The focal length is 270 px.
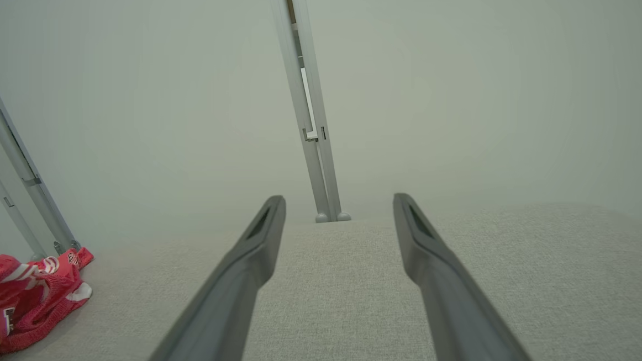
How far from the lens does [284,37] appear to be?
2.252 ft

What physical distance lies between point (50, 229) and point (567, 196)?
1.704 meters

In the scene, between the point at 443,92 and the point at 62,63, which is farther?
the point at 62,63

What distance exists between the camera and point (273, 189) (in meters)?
0.846

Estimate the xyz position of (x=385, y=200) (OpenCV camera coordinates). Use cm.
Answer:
(19.0, 5.8, 78.9)

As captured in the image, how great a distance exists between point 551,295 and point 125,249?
72.6 cm

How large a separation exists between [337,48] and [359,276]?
556 millimetres

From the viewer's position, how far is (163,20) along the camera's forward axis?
0.720 meters

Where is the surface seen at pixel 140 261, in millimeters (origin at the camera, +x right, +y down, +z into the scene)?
(-331, 150, 503)

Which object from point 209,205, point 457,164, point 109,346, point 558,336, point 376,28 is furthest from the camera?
point 209,205

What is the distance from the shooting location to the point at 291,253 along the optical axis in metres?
0.433

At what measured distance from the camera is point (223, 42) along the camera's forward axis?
716 millimetres

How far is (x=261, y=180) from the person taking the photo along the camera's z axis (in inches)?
33.16

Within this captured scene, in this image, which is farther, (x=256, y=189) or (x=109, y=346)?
(x=256, y=189)

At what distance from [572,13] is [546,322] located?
2.263 ft

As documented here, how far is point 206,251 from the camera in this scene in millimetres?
492

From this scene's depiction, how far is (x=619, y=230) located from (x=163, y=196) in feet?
3.628

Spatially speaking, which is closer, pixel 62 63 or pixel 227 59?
pixel 227 59

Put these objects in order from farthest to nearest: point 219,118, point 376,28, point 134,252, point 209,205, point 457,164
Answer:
point 209,205 > point 219,118 > point 457,164 > point 376,28 > point 134,252

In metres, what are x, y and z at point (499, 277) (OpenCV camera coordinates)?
(0.210, 0.114, 0.308)

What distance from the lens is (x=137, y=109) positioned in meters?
0.825

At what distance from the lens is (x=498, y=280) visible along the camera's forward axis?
0.304 metres

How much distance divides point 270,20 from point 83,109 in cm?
67.0
